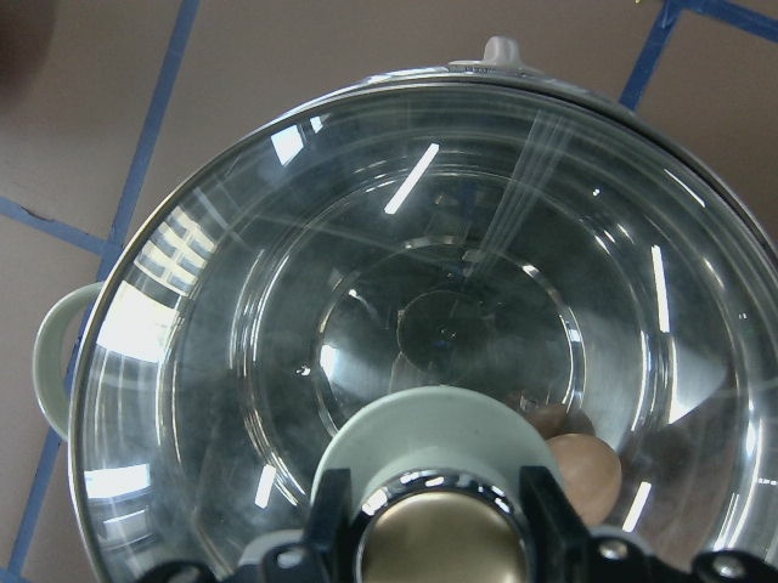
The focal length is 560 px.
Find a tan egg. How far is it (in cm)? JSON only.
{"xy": [590, 467], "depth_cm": 24.3}
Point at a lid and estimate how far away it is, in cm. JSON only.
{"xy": [484, 233], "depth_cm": 25.8}
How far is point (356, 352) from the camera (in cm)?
28.4
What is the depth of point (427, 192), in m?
0.241
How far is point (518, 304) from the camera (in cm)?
27.1
